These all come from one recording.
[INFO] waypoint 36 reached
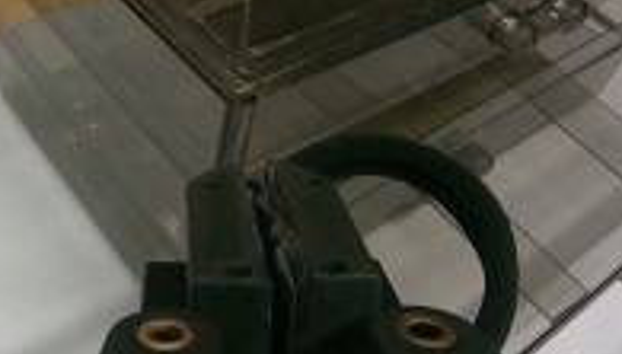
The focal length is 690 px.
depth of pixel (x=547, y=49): 25.6 cm
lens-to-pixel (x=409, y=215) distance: 27.3 cm
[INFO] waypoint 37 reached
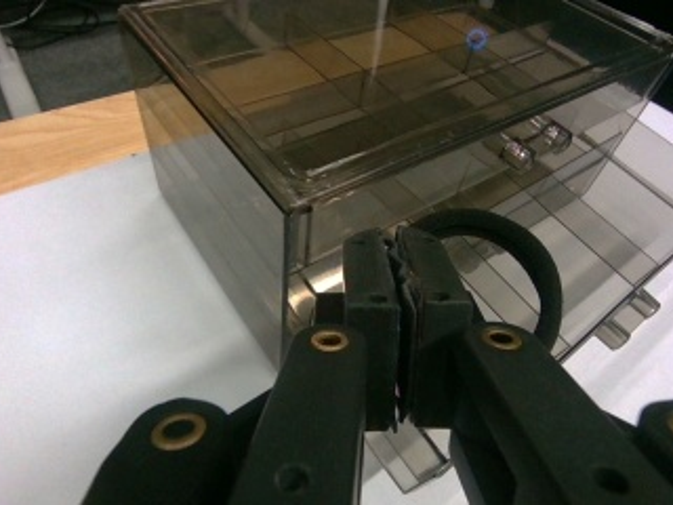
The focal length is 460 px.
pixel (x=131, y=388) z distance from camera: 19.3 cm
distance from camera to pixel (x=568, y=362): 22.1 cm
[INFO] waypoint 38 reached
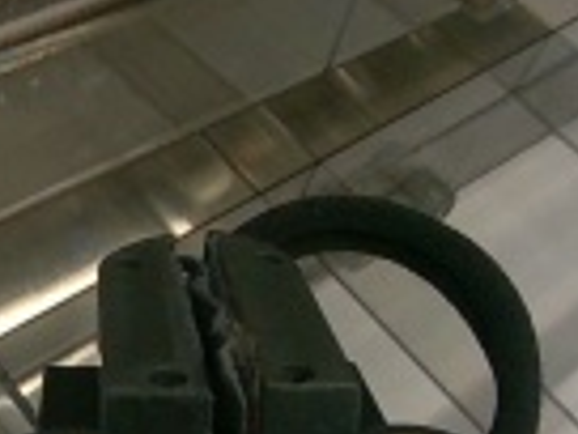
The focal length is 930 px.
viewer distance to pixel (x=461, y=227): 24.4 cm
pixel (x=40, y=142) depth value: 10.8 cm
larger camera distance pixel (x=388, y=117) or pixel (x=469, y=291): pixel (x=388, y=117)
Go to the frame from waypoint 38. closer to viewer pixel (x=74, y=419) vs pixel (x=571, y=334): pixel (x=74, y=419)
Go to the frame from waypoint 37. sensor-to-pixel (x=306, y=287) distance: 15.0 cm
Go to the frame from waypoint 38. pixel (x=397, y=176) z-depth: 21.1 cm
